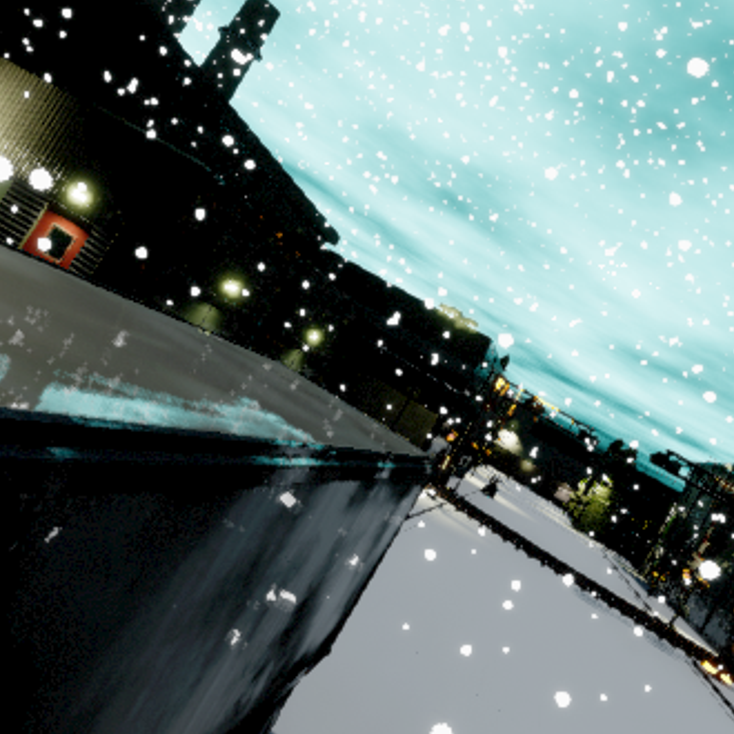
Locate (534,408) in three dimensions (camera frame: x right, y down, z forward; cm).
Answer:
(1170, 280, 4900)

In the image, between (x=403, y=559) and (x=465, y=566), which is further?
(x=465, y=566)

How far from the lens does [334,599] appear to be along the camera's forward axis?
7.57 metres

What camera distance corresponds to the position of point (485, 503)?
2387 inches

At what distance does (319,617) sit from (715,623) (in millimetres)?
53938

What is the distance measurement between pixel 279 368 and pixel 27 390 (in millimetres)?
6870

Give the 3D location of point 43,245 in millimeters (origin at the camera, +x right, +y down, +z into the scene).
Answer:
(-3958, -1501, 8842)

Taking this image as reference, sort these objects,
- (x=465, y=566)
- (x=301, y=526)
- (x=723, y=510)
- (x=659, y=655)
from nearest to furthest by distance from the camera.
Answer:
1. (x=301, y=526)
2. (x=465, y=566)
3. (x=659, y=655)
4. (x=723, y=510)

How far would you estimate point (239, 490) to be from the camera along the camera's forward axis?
3337 millimetres

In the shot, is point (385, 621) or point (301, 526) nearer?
point (301, 526)

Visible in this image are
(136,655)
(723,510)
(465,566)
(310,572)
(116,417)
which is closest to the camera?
(116,417)

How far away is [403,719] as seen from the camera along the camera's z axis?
39.1 feet

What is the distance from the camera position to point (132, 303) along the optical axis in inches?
243

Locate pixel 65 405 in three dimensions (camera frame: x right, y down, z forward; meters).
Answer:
(-0.88, 0.11, 2.14)

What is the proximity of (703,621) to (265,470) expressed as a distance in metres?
59.4

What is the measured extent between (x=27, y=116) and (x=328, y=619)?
15.8 metres

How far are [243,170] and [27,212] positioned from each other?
16.5m

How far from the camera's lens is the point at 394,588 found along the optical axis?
754 inches

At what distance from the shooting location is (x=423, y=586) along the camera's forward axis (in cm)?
2118

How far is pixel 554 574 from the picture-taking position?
40247 millimetres

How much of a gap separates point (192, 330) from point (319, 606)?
115 inches

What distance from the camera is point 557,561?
4700 centimetres
